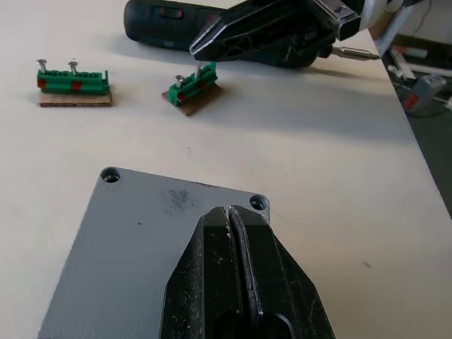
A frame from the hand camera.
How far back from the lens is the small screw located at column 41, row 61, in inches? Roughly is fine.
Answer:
8
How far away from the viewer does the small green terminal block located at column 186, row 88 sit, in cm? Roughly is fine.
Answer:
23
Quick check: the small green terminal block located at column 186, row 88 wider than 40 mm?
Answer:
no
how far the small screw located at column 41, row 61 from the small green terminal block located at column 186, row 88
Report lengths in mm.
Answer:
100
